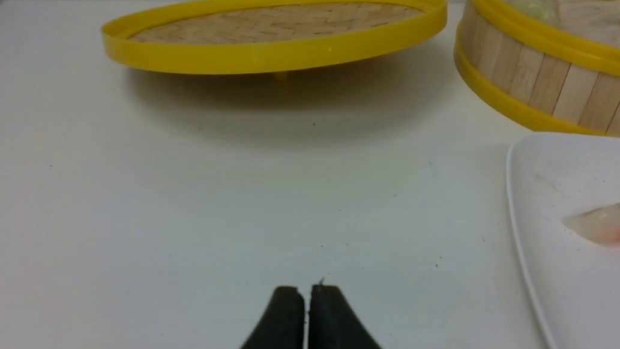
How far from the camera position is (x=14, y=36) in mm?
493

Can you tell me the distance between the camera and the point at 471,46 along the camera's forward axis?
1.413 ft

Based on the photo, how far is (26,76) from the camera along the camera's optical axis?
43.9cm

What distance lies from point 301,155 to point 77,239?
15.0 cm

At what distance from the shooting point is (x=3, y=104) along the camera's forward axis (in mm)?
406

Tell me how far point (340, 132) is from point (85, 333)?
0.703 feet

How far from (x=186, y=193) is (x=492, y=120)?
230 mm

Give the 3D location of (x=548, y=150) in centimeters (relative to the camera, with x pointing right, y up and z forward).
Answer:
(15.0, 1.5, 34.8)

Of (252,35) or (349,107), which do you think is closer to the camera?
(349,107)

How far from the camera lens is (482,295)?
281 mm

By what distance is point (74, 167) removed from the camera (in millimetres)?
351

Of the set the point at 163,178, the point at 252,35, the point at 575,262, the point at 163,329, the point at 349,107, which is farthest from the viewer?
the point at 252,35

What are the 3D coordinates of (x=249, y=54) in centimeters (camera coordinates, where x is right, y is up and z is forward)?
(-3.4, 6.7, 30.5)

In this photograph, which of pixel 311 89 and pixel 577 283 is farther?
pixel 311 89

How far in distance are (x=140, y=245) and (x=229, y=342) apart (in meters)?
0.08

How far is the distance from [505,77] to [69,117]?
0.32 m

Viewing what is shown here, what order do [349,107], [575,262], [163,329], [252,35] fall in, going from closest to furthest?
[163,329]
[575,262]
[349,107]
[252,35]

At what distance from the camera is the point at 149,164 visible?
0.36 metres

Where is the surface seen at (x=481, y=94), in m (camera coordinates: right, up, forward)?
(0.132, 0.062, 0.427)

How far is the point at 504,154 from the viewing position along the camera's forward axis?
0.38m

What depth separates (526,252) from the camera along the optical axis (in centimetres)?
29.5

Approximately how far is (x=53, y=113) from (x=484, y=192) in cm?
30.8
